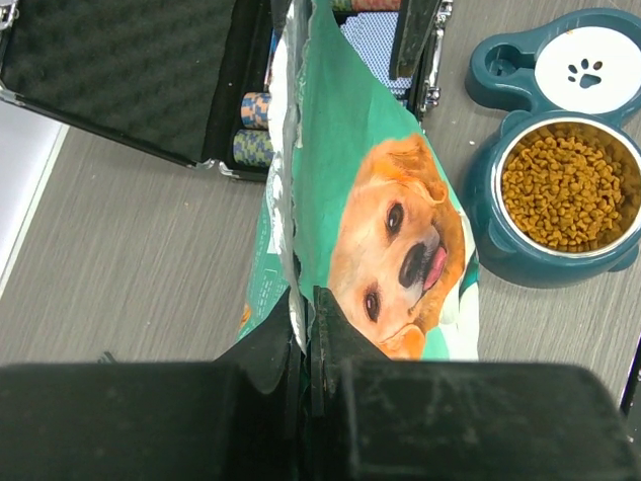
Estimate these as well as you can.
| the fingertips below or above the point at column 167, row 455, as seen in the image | above |
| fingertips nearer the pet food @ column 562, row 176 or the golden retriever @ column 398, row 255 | the golden retriever |
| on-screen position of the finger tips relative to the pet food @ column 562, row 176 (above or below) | below |
